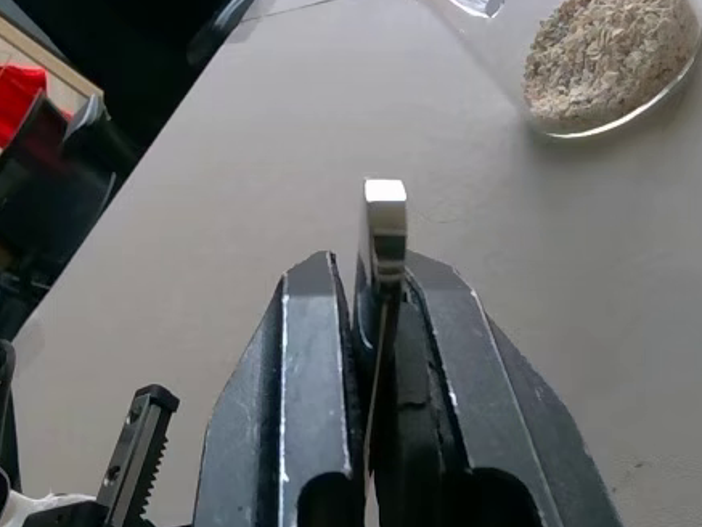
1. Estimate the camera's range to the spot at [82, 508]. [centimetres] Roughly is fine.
17
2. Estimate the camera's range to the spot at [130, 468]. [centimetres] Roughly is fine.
19
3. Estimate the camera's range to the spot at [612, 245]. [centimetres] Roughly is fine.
21
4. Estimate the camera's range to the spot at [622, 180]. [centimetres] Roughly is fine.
22
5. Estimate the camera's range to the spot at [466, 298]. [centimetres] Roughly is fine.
8
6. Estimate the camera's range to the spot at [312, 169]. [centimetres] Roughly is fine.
37
